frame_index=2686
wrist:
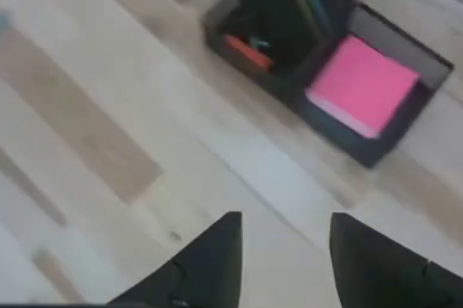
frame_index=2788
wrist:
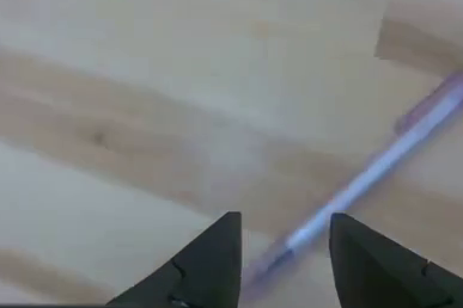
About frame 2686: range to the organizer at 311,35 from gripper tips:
27.6 centimeters.
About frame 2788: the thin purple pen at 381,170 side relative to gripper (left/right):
Right.
